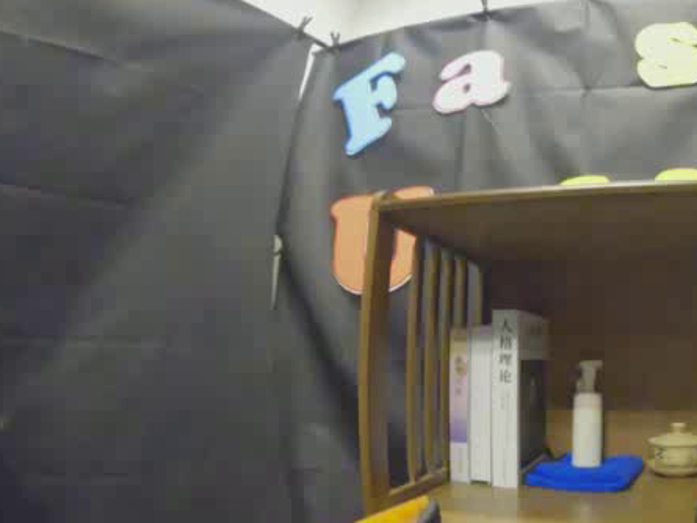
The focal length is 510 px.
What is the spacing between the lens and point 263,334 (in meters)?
1.349

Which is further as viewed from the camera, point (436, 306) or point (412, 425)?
point (436, 306)

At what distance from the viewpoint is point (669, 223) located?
46.8 centimetres

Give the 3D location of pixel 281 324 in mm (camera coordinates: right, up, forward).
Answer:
(-196, -190, 1395)

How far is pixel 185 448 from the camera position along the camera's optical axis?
111.5cm

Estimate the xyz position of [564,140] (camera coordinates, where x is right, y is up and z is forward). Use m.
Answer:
(0.503, 0.352, 1.124)

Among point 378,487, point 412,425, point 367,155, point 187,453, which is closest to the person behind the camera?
point 378,487

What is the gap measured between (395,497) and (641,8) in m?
1.496

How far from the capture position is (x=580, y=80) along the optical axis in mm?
1145

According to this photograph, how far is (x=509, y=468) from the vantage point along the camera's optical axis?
57.5 centimetres

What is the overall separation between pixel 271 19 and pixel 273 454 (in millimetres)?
1494

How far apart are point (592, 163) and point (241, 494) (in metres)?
1.297

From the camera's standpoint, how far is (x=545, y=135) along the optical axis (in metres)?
1.158

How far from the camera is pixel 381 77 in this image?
4.975 ft

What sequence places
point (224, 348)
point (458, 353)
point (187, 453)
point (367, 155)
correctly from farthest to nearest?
1. point (367, 155)
2. point (224, 348)
3. point (187, 453)
4. point (458, 353)

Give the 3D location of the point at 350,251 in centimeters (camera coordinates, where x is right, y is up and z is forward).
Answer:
(0.3, 2.9, 131.0)

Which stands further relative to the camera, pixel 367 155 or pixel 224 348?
pixel 367 155

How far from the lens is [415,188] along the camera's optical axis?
4.326 feet

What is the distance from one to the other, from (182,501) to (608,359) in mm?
1057

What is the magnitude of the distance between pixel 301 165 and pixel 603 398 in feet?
3.750

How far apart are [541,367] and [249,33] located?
55.96 inches

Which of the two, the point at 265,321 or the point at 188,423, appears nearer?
the point at 188,423

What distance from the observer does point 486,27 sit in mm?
1395
